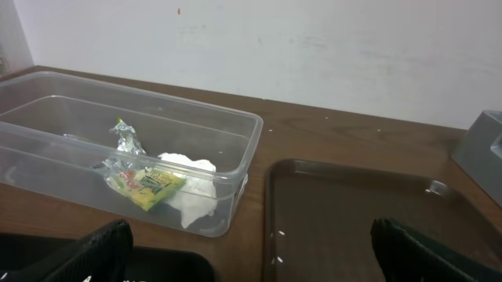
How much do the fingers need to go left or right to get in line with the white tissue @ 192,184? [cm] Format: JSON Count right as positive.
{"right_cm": -5.4}
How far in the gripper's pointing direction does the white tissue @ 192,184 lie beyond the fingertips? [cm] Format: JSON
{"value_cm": 11.8}
